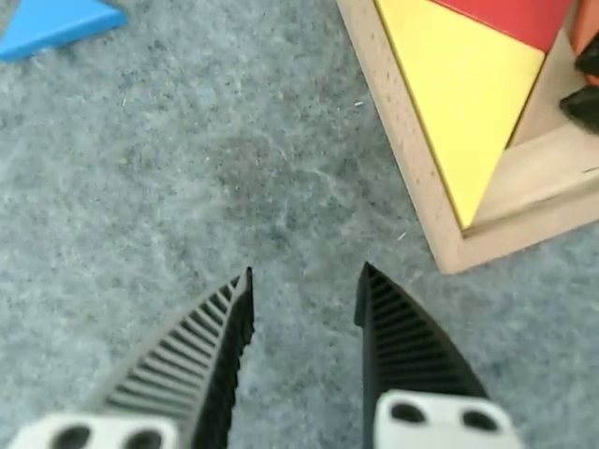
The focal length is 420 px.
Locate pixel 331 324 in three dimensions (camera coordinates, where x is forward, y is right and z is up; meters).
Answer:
(0.151, 0.015, -0.037)

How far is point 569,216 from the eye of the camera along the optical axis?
0.467 feet

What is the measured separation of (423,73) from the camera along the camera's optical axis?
0.470 ft

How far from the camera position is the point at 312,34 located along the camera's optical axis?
15.1 centimetres

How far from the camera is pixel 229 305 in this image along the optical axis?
0.354ft

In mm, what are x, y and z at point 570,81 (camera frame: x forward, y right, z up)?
(142, 94, 46)

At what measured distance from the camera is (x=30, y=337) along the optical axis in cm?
15.6

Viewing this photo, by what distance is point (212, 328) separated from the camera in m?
0.099

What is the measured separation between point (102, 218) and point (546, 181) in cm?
15.4

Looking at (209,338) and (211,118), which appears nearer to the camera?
(209,338)

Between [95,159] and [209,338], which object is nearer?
[209,338]

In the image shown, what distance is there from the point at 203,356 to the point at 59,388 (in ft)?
0.322

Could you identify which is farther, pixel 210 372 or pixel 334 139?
pixel 334 139

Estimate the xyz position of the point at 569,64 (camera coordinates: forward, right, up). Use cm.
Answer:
(14.1, 9.3, 5.2)

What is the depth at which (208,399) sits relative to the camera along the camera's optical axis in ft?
0.265

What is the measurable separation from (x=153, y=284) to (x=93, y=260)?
0.078 ft

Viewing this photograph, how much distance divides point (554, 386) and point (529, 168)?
2.97 inches

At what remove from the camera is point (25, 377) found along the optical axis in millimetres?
156

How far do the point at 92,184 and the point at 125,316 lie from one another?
0.049 meters

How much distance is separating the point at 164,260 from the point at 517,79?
0.136m

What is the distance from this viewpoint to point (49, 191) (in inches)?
6.11
